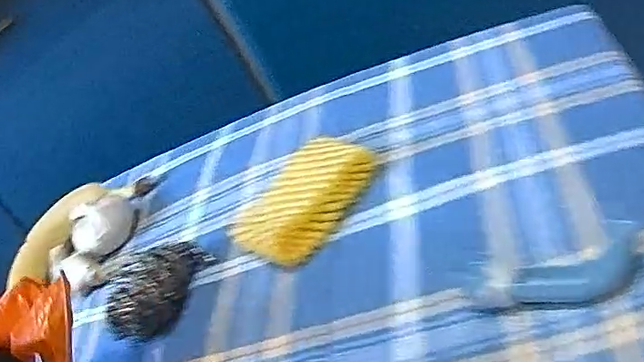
Q: Please tell me how long the yellow sponge is. Give it in m.
A: 0.081
